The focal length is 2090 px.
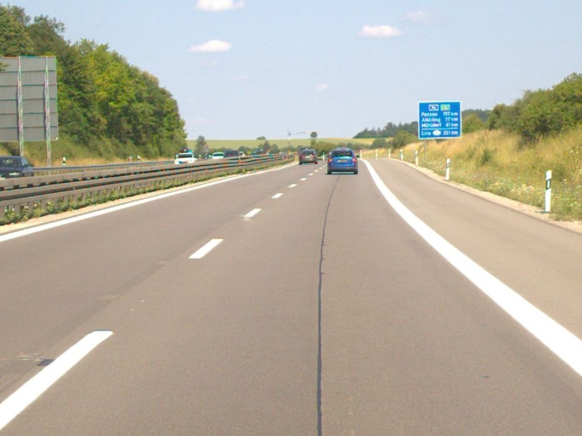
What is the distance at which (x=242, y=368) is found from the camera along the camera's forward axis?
14.6 meters

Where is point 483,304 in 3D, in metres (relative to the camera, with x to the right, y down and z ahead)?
(1.88, 0.84, 20.38)

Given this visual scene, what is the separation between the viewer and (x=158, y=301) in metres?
20.8

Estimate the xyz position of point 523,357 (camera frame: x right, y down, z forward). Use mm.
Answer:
(1721, 1028, 15459)

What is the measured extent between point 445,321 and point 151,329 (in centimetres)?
274

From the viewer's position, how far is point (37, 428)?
37.5 ft

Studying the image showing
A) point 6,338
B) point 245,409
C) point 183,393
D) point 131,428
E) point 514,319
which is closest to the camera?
point 131,428

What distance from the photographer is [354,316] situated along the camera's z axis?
19064 millimetres

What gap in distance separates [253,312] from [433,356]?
13.2ft

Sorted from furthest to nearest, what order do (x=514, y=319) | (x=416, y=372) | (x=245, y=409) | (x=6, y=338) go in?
(x=514, y=319) > (x=6, y=338) > (x=416, y=372) > (x=245, y=409)

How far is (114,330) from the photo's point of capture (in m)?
17.4

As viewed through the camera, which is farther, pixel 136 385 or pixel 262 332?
pixel 262 332

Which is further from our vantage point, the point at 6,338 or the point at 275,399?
the point at 6,338

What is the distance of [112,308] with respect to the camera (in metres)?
19.9

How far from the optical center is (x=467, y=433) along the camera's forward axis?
11287 millimetres

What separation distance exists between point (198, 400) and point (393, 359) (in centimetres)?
281

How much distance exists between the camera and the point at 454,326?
715 inches

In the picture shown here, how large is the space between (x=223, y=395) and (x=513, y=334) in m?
5.03

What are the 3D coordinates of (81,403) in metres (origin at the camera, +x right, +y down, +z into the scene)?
(-1.25, 1.10, 12.56)

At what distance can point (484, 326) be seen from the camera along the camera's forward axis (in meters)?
18.1

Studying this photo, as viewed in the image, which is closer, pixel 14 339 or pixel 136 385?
pixel 136 385

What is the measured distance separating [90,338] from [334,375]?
3.20 meters

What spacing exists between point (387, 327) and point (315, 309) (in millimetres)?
2151
